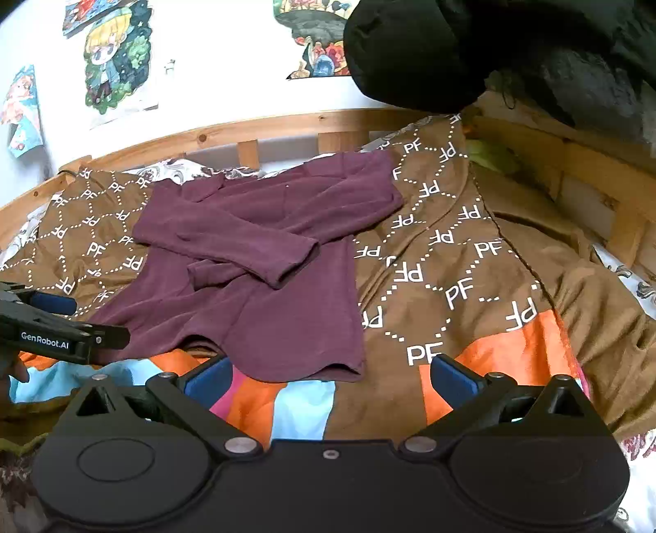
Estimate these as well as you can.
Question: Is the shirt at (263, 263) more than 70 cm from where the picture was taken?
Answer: no

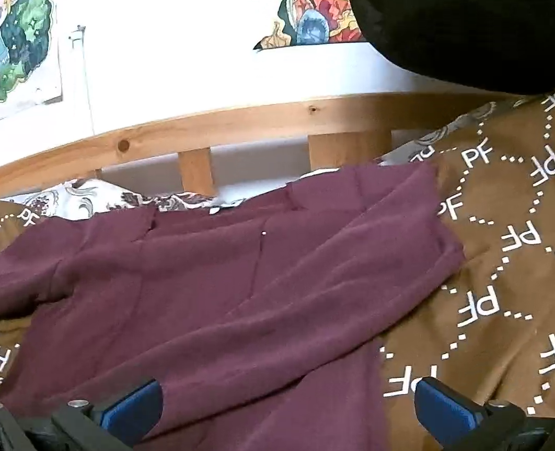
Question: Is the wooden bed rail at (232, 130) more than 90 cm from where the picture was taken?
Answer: no

